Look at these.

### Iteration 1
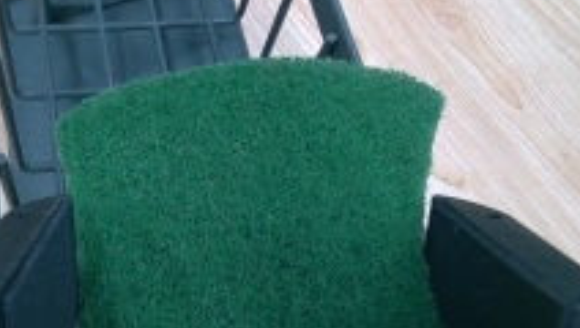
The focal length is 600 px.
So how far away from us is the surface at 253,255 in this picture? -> 9.0 cm
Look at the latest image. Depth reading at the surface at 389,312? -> 9.1 cm
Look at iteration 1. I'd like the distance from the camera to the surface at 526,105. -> 31.5 cm

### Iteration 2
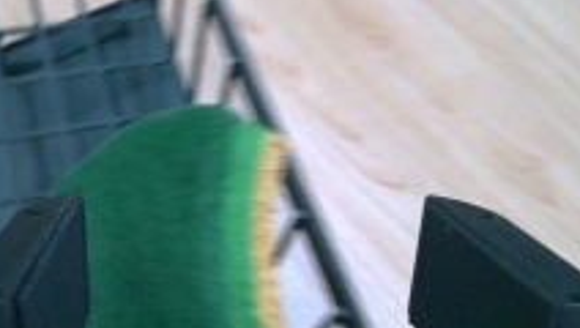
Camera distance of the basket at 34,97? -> 24.9 cm
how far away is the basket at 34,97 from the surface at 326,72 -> 15.4 cm
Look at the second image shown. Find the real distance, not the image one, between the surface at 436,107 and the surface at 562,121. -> 7.2 cm
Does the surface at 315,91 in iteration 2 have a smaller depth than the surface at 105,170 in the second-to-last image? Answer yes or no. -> No
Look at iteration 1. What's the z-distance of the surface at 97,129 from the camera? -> 9.9 cm
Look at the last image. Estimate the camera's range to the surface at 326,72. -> 33.1 cm
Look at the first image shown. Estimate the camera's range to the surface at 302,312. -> 8.8 cm
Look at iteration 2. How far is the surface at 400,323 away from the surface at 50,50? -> 19.2 cm
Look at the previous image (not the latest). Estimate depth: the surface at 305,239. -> 9.2 cm
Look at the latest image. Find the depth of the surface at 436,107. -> 33.4 cm
